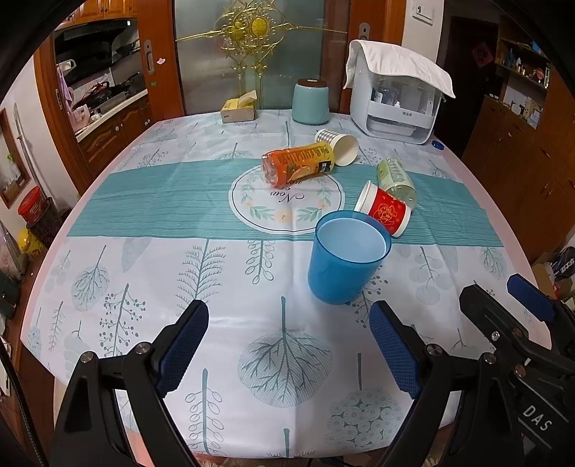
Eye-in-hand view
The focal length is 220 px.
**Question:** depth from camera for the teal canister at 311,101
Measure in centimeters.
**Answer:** 52.2

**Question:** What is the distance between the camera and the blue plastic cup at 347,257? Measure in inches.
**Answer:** 7.2

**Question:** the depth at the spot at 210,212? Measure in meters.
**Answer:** 0.344

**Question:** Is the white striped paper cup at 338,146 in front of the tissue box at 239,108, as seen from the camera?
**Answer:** Yes.

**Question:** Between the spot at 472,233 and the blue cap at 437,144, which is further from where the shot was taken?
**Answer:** blue cap at 437,144

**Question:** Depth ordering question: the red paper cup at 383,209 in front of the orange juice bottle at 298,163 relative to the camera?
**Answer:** Yes.

